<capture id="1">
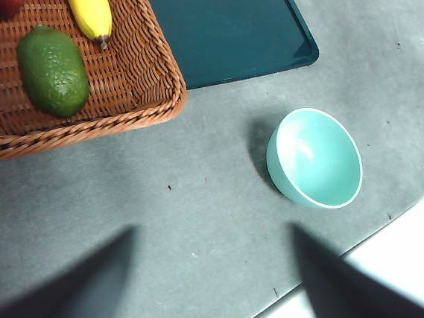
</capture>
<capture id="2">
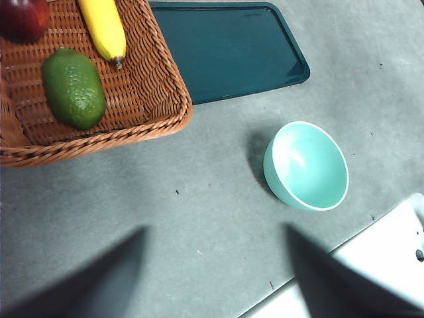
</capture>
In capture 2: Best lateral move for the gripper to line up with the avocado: left.
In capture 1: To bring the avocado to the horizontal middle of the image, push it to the right.
